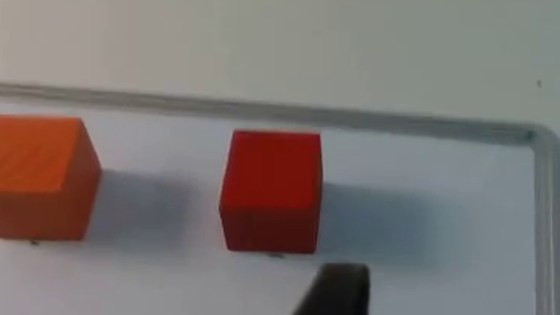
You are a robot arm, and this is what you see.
Operator: The red cube near 274,187 width?
Robot: approximately 0.053 metres
Operator: From the red cube near 274,187, how far is the orange cube near 35,175?
Robot: approximately 0.125 metres
Operator: Distance of the orange cube near 35,175 from the lens?
Robot: approximately 0.496 metres
